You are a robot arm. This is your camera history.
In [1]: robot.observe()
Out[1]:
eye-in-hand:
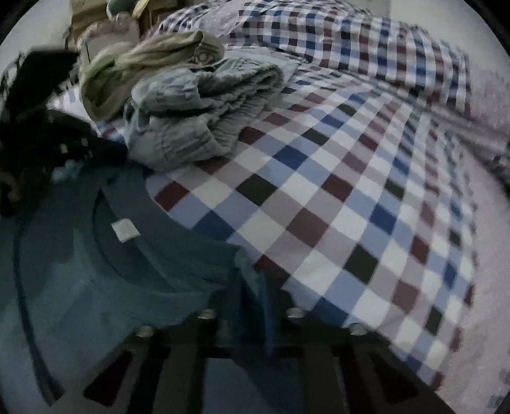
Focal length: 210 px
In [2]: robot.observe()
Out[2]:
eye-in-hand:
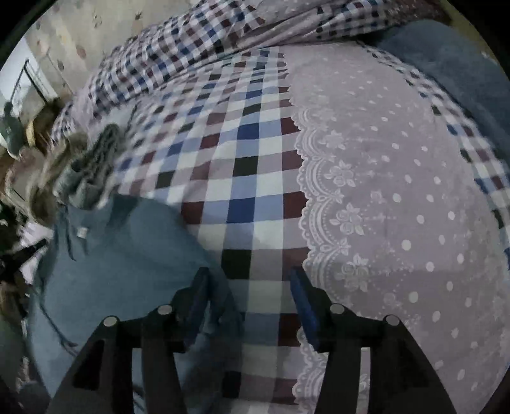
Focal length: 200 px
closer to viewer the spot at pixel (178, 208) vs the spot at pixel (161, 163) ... the spot at pixel (178, 208)
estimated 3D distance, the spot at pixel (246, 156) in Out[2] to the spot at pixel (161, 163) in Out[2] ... 116 mm
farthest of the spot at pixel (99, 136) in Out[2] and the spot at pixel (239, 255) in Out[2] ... the spot at pixel (99, 136) in Out[2]
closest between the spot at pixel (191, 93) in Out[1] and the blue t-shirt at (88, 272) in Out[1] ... the blue t-shirt at (88, 272) in Out[1]
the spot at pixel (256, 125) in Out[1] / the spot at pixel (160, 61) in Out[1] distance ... 196 mm
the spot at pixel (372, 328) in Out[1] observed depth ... 105 mm
